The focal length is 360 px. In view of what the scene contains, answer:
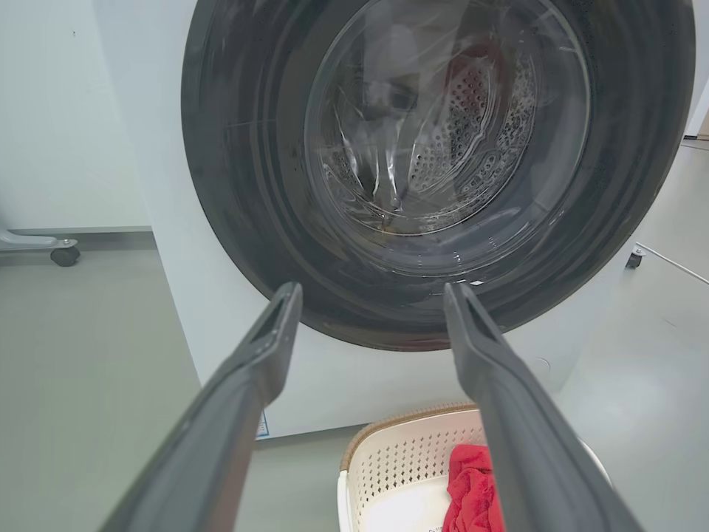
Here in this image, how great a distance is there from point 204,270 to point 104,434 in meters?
0.413

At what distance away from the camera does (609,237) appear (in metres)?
0.414

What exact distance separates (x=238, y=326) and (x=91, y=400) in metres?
0.420

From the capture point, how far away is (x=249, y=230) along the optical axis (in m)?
0.362

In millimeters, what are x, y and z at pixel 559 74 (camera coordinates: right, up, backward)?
(207, 194, -352)

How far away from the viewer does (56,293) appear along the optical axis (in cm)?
89.5

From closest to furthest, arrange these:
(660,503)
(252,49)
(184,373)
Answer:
(252,49)
(660,503)
(184,373)

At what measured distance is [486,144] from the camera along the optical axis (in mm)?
409

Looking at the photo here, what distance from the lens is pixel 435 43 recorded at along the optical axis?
0.331 m

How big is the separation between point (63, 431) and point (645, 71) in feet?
3.033

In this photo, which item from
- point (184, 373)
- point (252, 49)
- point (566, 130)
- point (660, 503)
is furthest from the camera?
point (184, 373)

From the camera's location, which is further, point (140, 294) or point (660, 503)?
point (140, 294)

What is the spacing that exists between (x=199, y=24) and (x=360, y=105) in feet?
0.497

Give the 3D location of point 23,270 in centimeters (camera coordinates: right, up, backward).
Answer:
(-90.9, -1.0, -98.2)

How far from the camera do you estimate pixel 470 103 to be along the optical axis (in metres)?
0.379

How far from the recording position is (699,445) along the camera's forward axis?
1.952 feet

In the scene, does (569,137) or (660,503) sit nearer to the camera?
(569,137)

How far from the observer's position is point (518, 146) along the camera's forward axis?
0.410m

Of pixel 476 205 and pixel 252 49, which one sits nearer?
pixel 252 49

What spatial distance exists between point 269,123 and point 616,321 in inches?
39.11

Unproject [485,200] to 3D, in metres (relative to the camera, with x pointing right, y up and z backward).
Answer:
(0.164, 0.082, -0.443)

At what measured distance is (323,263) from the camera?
399 millimetres

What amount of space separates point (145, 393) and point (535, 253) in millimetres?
698
